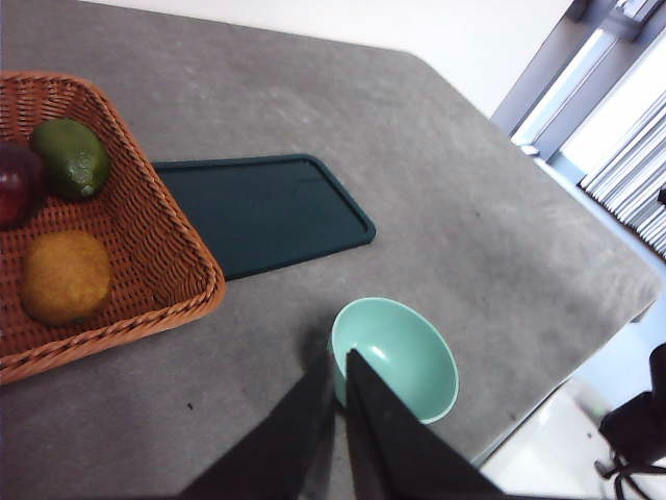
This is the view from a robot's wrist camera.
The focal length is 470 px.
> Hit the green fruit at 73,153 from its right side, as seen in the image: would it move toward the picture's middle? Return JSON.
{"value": "no"}
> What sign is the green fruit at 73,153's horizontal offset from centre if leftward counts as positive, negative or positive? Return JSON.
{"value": "positive"}
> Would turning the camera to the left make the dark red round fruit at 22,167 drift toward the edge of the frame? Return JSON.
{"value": "no"}
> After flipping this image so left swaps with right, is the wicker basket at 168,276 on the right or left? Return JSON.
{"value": "right"}
